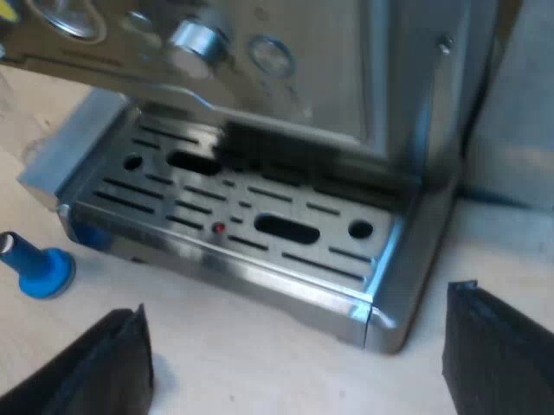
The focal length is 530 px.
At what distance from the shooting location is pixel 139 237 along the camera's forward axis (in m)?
0.443

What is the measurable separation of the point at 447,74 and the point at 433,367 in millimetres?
212

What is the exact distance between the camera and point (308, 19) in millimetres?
193

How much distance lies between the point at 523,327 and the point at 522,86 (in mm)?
387

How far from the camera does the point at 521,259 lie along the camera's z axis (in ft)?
1.401

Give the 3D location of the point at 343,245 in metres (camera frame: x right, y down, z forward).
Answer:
(0.044, 0.021, 0.400)

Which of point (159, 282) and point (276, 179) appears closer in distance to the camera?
point (276, 179)

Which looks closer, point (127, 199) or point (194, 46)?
point (194, 46)

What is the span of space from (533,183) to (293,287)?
0.678 ft

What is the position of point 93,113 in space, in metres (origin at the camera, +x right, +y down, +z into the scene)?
(-0.193, -0.104, 0.535)

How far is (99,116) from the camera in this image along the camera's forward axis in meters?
0.531

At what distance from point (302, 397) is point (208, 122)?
9.99 inches

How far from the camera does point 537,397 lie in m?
0.077

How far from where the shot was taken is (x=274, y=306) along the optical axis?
0.419m

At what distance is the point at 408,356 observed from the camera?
405 mm

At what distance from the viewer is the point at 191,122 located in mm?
496

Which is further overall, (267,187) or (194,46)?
(267,187)

